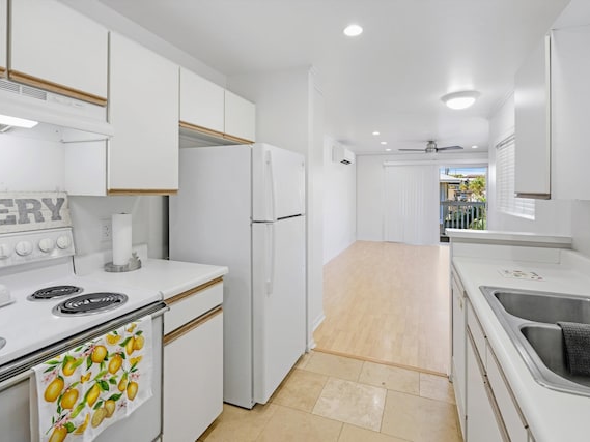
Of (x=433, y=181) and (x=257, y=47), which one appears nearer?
(x=257, y=47)

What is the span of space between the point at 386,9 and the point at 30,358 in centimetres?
235

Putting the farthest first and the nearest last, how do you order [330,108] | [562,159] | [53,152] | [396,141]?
[396,141], [330,108], [53,152], [562,159]

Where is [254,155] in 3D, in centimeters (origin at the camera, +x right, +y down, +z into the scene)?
(-25, -40, 199)

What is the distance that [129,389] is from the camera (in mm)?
1316

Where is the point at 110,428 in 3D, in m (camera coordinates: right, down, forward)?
(-0.72, 0.81, 1.29)

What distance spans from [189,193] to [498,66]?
9.24 ft

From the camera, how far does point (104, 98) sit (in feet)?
5.11

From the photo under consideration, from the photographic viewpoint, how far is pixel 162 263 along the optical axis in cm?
206

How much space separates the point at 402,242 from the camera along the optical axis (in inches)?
330

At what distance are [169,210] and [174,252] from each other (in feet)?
0.94

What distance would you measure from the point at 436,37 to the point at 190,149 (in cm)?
190

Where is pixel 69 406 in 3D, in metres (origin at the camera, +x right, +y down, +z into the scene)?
(-0.74, 0.61, 1.09)

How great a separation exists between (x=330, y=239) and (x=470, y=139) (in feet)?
11.4

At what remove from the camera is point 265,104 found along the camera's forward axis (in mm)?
2844

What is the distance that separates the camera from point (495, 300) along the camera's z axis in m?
1.35

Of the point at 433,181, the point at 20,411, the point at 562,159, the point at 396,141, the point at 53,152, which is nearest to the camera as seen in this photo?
the point at 20,411

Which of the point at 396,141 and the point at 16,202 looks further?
the point at 396,141

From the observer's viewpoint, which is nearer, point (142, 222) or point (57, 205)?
point (57, 205)

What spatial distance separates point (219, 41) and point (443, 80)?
7.03 feet

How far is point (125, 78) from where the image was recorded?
1656 mm

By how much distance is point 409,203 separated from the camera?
27.2 ft

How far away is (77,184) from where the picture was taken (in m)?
1.71
